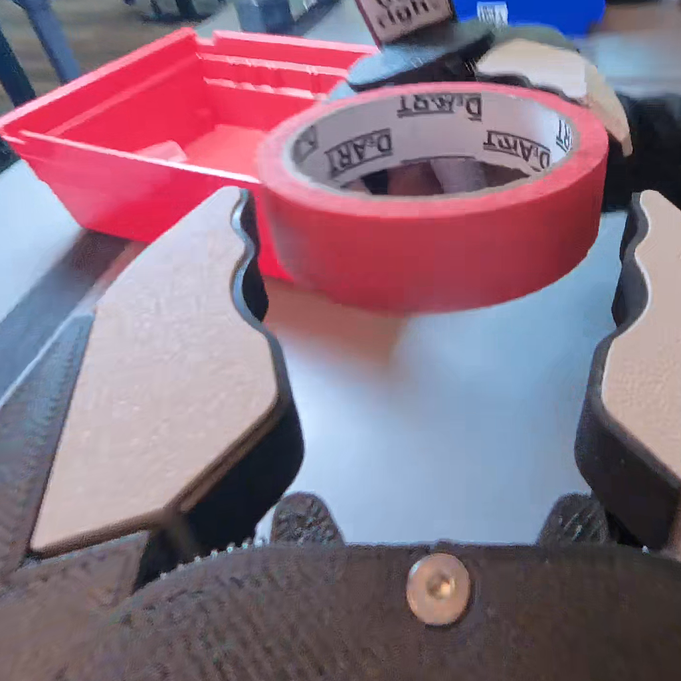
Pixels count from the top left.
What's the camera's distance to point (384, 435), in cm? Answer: Depth: 31.8 cm.
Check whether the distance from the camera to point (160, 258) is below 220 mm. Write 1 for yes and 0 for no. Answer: 1
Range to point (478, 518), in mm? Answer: Point (478, 518) sits about 281 mm away.
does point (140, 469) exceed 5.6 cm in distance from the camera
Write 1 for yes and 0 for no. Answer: 1
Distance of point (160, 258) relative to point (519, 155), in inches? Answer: approx 4.3 in
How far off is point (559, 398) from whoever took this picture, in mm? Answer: The depth is 310 mm.
